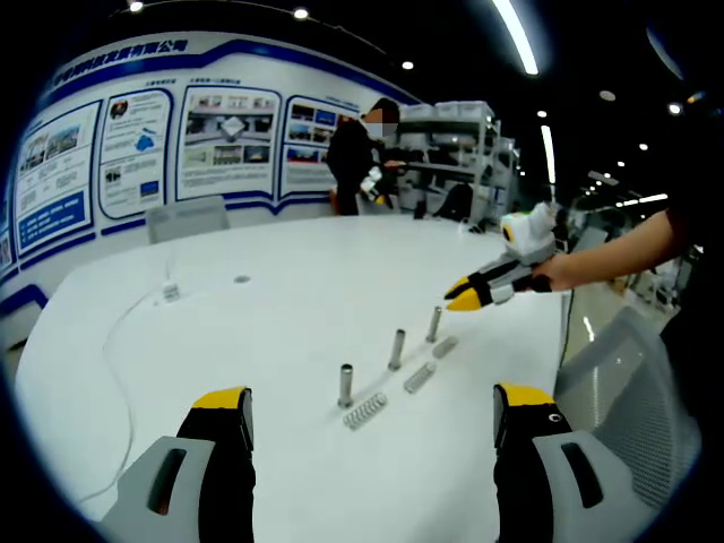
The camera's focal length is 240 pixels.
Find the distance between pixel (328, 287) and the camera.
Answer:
approximately 50.0 cm
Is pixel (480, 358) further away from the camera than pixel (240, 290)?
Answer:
nope
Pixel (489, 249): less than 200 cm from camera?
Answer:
yep
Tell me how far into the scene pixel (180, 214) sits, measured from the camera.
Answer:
approximately 78.1 cm
